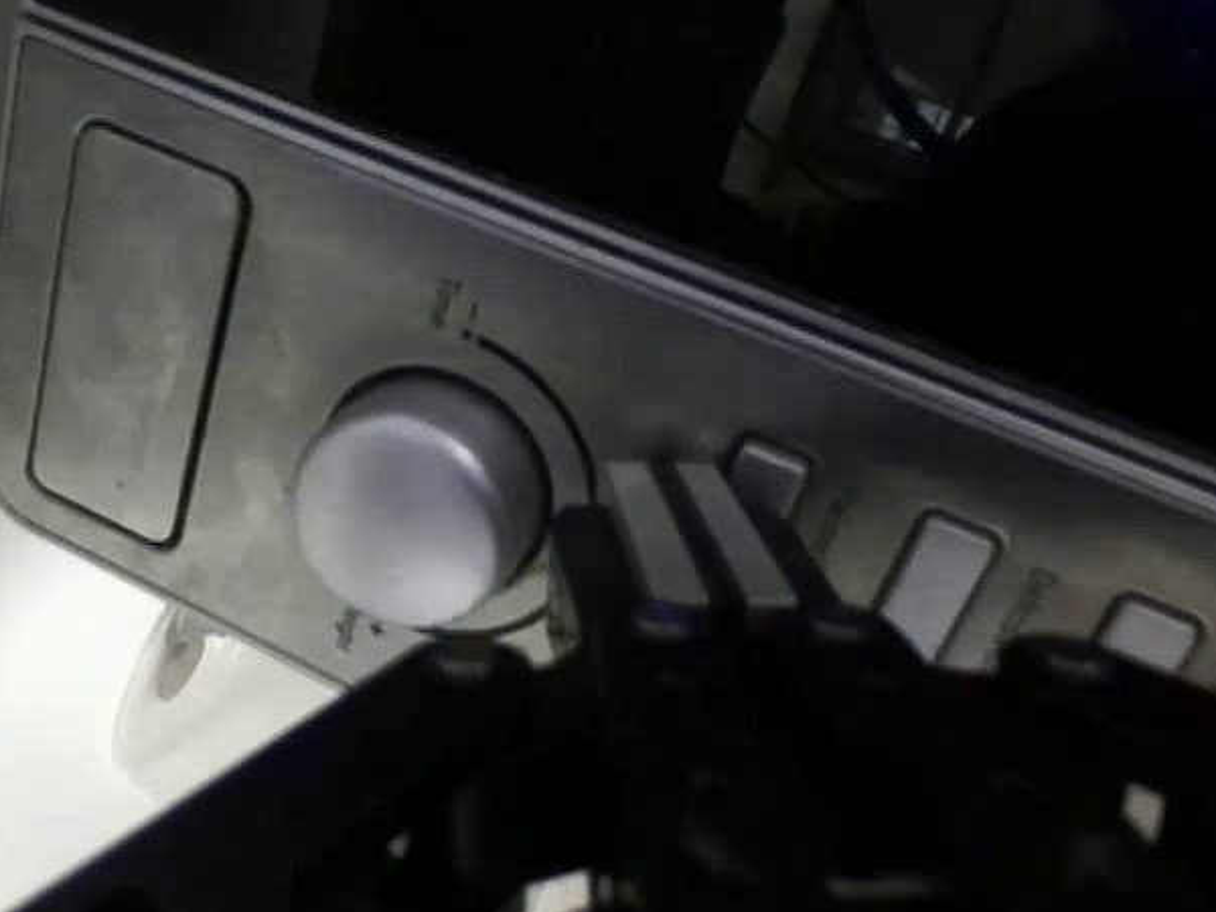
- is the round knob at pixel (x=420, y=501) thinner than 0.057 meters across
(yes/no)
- Yes.
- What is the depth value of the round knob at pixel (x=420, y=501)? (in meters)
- 0.185 meters.
